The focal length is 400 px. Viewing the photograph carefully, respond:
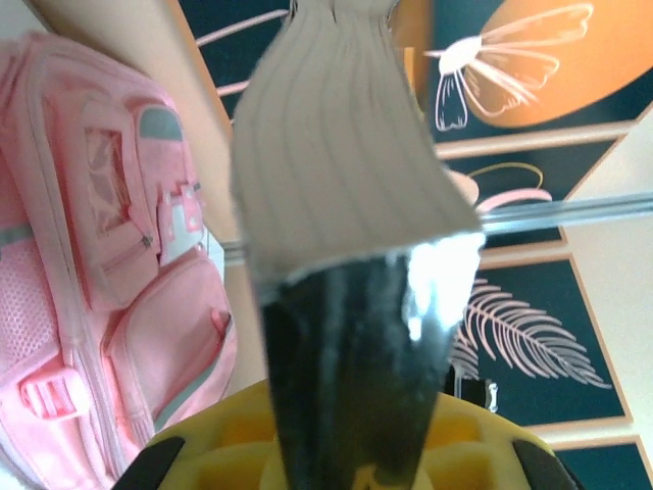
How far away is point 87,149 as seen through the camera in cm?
27.2

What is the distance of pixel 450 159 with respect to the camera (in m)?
0.68

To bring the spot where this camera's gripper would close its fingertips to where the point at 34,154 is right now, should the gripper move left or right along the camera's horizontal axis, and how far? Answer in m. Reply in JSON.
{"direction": "left", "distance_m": 0.166}

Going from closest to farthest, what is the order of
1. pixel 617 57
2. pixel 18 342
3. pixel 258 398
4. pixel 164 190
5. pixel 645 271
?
pixel 258 398 < pixel 18 342 < pixel 164 190 < pixel 617 57 < pixel 645 271

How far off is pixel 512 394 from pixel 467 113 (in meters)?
0.52

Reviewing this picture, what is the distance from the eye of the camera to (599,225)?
0.88 meters

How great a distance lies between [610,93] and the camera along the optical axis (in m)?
0.56

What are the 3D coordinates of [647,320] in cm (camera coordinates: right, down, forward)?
(63.9, 14.4, 79.1)

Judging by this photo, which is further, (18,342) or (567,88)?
(567,88)

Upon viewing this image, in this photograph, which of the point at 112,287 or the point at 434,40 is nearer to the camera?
the point at 112,287

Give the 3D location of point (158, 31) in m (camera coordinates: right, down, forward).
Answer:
(-0.170, -0.221, 0.409)

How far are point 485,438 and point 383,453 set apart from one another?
0.068ft

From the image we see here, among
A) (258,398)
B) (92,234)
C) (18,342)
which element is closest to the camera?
(258,398)

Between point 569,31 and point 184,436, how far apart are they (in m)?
0.57

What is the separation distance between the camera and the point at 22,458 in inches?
10.03

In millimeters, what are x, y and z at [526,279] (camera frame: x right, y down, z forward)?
(422, 66, 837)

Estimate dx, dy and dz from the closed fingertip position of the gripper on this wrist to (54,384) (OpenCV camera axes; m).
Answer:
(-0.169, 0.051, 0.154)

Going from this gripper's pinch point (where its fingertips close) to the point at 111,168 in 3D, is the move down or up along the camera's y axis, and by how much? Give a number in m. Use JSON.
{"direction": "up", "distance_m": 0.095}

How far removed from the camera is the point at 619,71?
1.725ft

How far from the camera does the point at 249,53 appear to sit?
45.2cm

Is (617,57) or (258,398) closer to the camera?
(258,398)

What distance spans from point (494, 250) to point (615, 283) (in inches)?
9.80

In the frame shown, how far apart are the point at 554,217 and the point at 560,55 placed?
0.46 metres

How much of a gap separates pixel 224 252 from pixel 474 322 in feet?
1.77

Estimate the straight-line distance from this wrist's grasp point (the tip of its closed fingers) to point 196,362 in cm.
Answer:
35.8

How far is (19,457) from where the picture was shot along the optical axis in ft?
0.83

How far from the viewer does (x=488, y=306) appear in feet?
2.69
